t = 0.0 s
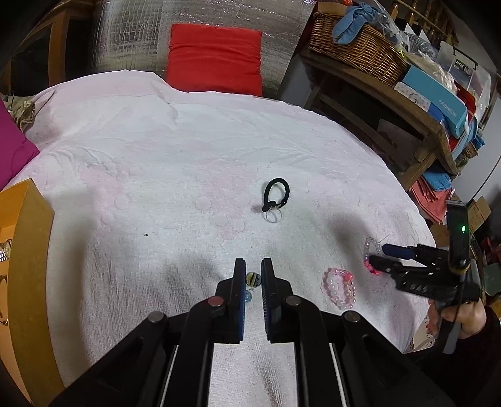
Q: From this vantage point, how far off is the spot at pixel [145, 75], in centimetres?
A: 37.9 cm.
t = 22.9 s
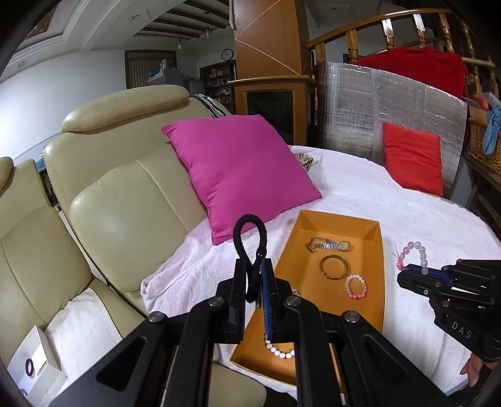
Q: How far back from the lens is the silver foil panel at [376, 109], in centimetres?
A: 82.0 cm.
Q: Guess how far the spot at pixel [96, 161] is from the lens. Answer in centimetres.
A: 38.7 cm.
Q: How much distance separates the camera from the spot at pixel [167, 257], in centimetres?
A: 42.9 cm.
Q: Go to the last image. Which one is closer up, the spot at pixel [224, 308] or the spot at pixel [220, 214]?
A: The spot at pixel [224, 308].
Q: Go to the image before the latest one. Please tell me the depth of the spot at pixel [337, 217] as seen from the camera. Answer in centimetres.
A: 26.3 cm.
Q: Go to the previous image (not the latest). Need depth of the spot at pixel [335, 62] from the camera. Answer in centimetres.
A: 56.4 cm.
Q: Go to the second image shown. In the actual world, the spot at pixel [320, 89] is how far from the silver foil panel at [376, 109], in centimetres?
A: 35.5 cm.
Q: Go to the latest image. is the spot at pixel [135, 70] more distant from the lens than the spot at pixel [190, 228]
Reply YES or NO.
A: YES.
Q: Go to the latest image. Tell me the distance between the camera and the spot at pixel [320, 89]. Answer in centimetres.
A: 90.6 cm.
